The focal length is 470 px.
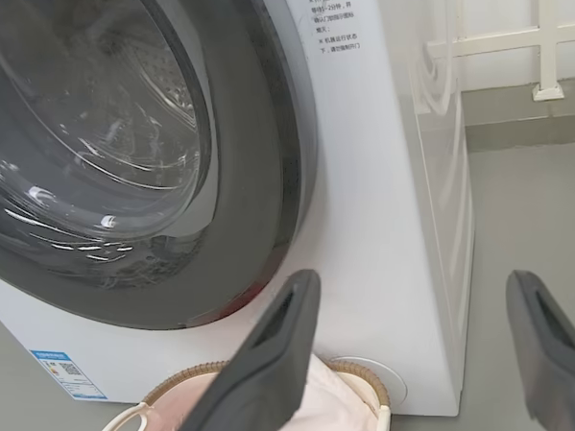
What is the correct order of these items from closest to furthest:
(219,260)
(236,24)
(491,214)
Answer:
(236,24) < (219,260) < (491,214)

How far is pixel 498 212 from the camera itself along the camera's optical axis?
3.066 ft

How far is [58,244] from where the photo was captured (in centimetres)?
56.0

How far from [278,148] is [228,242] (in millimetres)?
122

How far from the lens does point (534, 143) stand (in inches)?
44.28

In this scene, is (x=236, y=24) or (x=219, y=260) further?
(x=219, y=260)

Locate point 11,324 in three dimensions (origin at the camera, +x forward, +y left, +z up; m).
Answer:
(0.749, 0.384, -0.158)

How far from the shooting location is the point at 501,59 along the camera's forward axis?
1245 mm

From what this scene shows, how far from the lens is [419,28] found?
45.5 centimetres

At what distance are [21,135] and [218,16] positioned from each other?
0.34 m

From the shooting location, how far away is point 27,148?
0.58 meters

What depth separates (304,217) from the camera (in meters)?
0.42

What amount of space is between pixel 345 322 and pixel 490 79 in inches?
41.69

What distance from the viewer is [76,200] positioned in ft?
1.87

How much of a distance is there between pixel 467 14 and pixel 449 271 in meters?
0.93

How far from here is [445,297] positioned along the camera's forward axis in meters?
0.51

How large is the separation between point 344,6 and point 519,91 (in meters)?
1.12

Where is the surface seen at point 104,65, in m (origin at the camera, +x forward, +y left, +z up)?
(0.466, 0.158, 0.131)

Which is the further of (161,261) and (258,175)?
(161,261)

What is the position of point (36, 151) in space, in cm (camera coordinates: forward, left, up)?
(57.4, 26.3, 6.7)

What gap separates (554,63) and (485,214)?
515mm

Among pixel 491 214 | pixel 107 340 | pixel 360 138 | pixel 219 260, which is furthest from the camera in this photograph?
pixel 491 214

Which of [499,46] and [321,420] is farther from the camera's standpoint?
[499,46]
